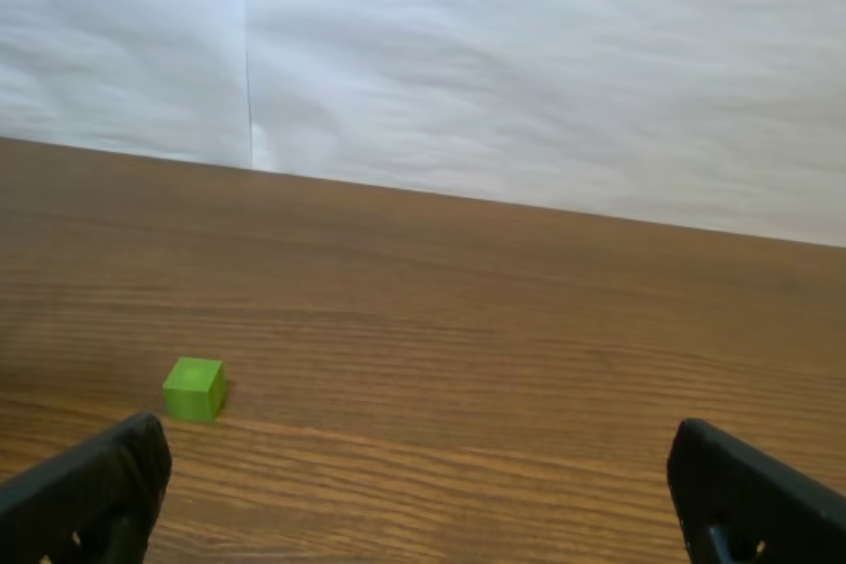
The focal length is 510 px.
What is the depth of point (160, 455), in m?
0.097
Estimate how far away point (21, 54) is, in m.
0.585
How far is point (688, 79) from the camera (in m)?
0.547
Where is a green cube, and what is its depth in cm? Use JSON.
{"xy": [193, 384], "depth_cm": 30.2}
